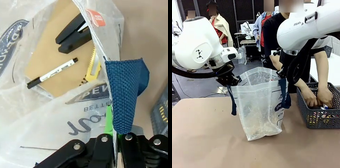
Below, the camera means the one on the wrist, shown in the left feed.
Which one's further back, the navy handle at column 124, row 93 or pixel column 93, row 103?
Answer:
Pixel column 93, row 103 is the farther one.
Estimate depth: pixel column 158, row 153. Answer in cm.
Answer:
Approximately 8.8 cm.
What's the z-distance of pixel column 58, row 63 from the camera? Answer in cm.
Answer:
Estimated at 38.3 cm.
Figure out whether pixel column 124, row 76 or pixel column 83, row 63 is nearer the camera.
Answer:
Pixel column 124, row 76 is the nearer one.
Taking depth into account, what's the distance between pixel column 93, row 103 and the navy handle at column 124, row 93? Answer in cm.
Answer:
Somewhere around 11.8 cm.
Camera-to-pixel column 85, row 102 range? Answer in cm.
Answer:
Looks like 22.4 cm.
Taking 5.3 cm as the threshold, is pixel column 117, row 95 beyond it from the camera? Write 1 for yes and 0 for no.
Answer:
1
